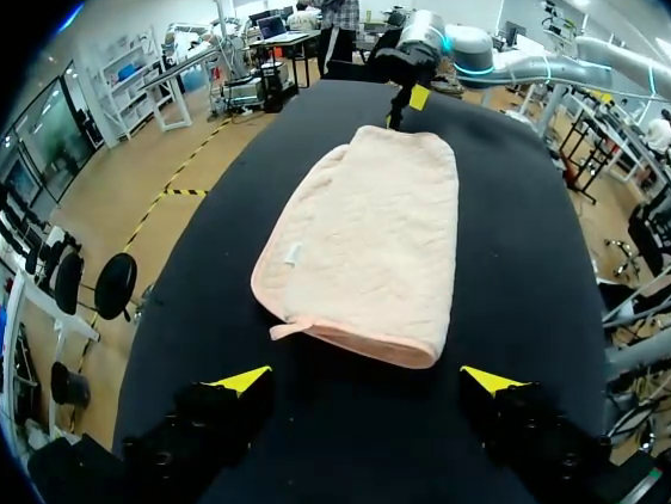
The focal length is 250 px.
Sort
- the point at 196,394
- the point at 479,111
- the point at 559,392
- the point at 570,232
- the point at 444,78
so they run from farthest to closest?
the point at 444,78
the point at 479,111
the point at 570,232
the point at 559,392
the point at 196,394

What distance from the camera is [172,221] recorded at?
4.416ft

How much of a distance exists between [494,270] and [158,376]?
436mm

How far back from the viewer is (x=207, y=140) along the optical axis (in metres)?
1.82

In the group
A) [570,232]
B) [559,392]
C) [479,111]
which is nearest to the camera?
[559,392]

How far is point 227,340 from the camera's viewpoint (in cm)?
24.4

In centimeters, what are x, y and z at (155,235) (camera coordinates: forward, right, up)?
(129.8, -113.3, 12.9)

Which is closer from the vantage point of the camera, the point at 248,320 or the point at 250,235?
the point at 248,320

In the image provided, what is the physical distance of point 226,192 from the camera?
1.211 feet

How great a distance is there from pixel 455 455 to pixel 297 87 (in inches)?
108.38

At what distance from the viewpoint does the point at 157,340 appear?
242mm

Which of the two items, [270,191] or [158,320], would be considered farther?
[270,191]

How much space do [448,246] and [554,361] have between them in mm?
206

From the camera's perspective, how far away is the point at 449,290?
0.734ft

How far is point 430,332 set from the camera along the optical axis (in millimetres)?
195

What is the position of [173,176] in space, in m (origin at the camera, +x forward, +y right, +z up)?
(1.605, -1.256, 0.607)

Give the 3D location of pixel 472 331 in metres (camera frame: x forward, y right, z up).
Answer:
(0.236, 0.147, -0.085)

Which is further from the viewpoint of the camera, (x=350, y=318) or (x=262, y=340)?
(x=262, y=340)

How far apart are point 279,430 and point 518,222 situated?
0.42 metres

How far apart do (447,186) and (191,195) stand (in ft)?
5.32

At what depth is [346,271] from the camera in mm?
245

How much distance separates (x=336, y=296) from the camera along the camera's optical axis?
22.7cm

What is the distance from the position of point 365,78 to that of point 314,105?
3.824 ft
